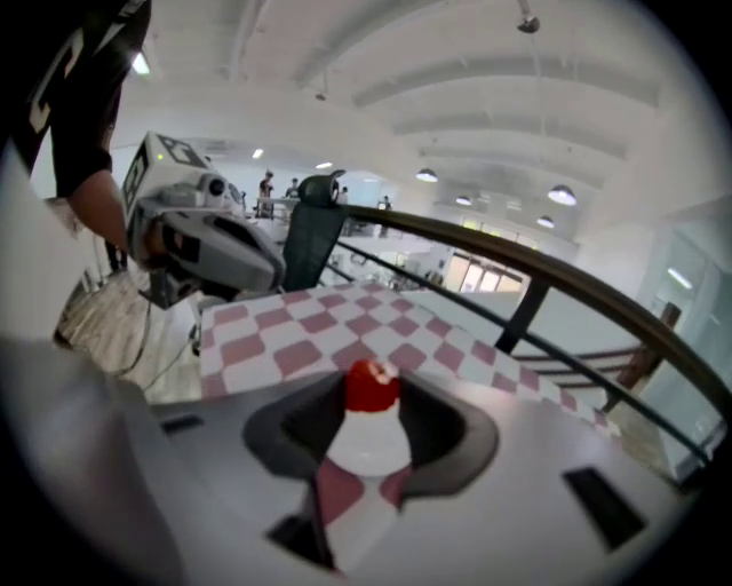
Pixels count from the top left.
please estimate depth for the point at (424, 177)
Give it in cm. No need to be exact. Its depth is about 400 centimetres.
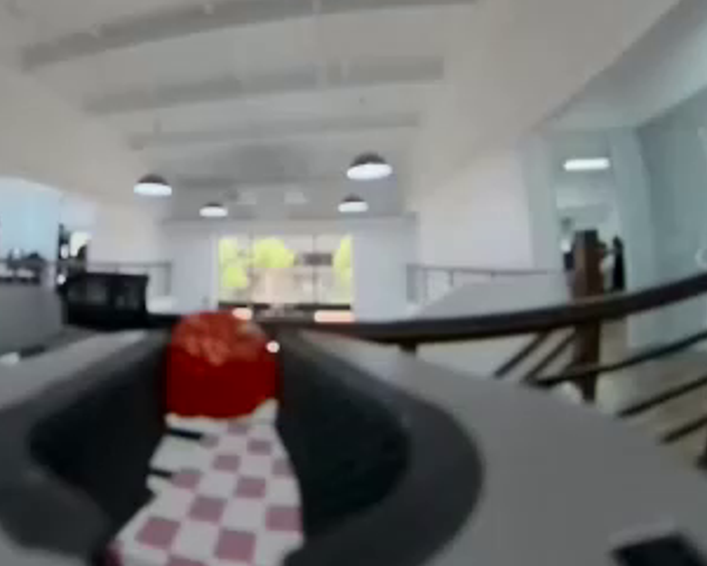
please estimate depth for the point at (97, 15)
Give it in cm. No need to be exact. Its depth is about 240 centimetres.
